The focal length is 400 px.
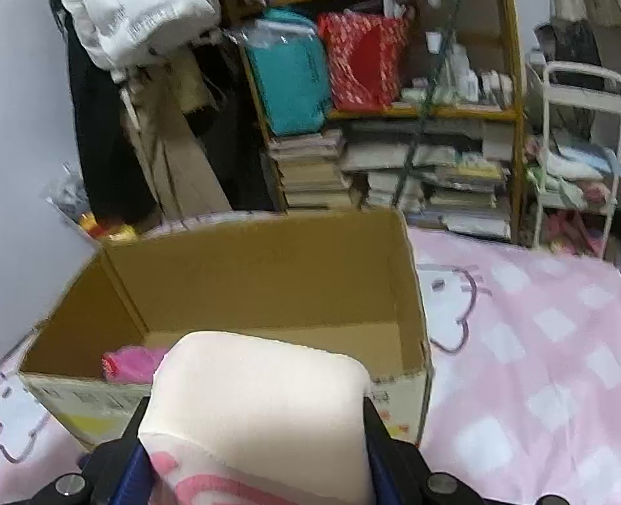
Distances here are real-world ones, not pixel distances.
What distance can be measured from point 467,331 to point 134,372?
0.271m

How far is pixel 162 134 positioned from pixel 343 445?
43.78 inches

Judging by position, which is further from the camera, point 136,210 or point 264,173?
point 264,173

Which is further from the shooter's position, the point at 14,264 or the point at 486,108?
the point at 14,264

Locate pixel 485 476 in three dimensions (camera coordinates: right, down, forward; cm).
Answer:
(11.9, 13.8, 21.4)

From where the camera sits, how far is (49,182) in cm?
105.1

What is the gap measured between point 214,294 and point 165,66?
0.925 meters

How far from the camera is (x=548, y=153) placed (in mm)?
762

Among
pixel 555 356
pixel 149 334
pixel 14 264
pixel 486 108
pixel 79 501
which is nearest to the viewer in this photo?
pixel 79 501

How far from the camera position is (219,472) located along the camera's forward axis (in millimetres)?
83

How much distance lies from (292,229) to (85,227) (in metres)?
1.015

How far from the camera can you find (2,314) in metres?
0.957

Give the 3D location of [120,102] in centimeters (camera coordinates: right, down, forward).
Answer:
(-49.0, -41.7, 94.4)

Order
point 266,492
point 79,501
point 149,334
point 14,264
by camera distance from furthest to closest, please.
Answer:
point 14,264 → point 149,334 → point 266,492 → point 79,501

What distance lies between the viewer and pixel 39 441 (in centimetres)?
27.6

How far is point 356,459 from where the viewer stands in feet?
0.295

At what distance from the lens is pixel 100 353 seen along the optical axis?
289mm

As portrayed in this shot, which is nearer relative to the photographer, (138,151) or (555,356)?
(555,356)

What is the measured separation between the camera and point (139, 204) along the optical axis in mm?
1083

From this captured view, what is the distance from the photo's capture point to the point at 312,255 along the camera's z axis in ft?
0.995

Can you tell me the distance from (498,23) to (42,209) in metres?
1.455

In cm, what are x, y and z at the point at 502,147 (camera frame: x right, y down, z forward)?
(51.0, -28.6, 95.7)

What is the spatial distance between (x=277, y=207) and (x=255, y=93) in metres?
0.361
